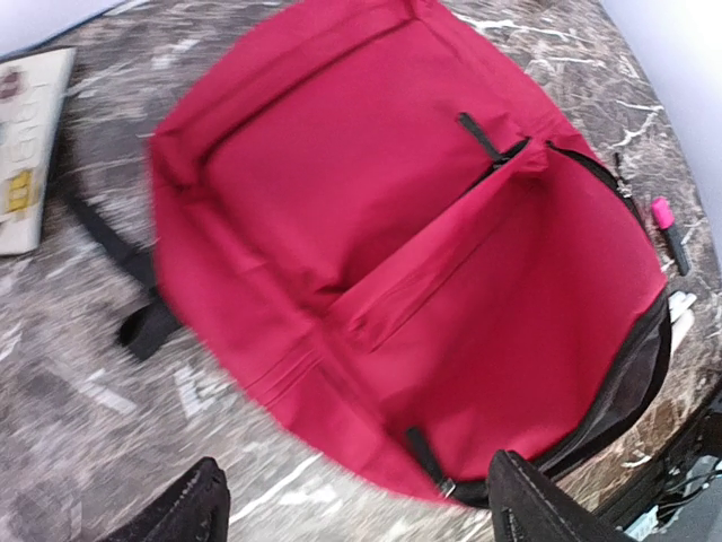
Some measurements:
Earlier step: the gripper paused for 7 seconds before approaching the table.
(1) How far does the camera sit from the point at (17, 248)? (in millimeters)
Solution: 244 mm
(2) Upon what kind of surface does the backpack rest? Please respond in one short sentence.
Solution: The backpack rests on a grey, marble-patterned surface.
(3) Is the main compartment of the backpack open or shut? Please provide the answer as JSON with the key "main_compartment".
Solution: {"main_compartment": "open"}
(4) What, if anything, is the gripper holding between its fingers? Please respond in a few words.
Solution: Nothing; the gripper is empty.
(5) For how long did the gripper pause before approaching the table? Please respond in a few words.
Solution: 7 seconds
(6) How far from the camera would you say the point at (94, 384) is? (in millimeters)
Solution: 262 mm
(7) Of the two, the pink marker at pixel (668, 220) and the point at (182, 487), which one is farther back?
Solution: the pink marker at pixel (668, 220)
(8) Say the depth of the point at (115, 446). (in millimeters)
Solution: 259 mm
